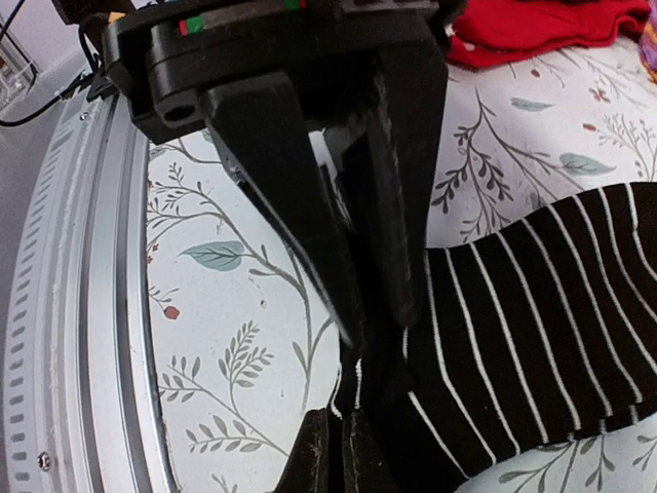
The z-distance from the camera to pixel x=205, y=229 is 15.7 cm.
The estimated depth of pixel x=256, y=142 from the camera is 7.0 cm.
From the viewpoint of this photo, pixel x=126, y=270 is 15.6 cm away.
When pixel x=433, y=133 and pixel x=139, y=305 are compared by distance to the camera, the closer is pixel x=433, y=133.
